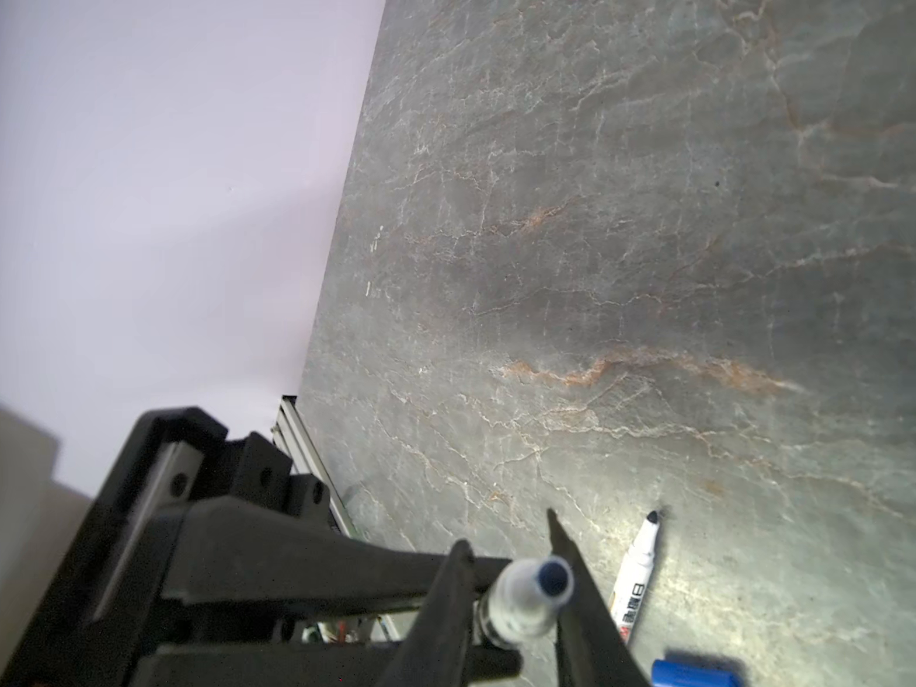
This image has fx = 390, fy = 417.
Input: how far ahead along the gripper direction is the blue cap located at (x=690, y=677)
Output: The blue cap located at (x=690, y=677): 0.027 meters.
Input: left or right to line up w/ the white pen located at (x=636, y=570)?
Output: Right, that's it.
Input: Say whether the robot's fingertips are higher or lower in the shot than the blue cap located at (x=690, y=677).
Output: The robot's fingertips are higher in the shot.
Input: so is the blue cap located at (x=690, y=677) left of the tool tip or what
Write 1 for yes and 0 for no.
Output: 0
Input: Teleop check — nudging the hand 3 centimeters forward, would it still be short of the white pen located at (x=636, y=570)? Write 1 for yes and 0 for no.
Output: 1
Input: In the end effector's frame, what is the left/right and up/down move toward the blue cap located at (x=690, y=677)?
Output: To center the blue cap located at (x=690, y=677) on the tool axis, the gripper moves 0.078 meters right and 0.111 meters down.
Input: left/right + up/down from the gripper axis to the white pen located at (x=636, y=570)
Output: Move the gripper 0.061 meters right and 0.092 meters down.
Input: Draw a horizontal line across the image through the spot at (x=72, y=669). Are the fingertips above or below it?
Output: In the image, the fingertips are above the spot at (x=72, y=669).
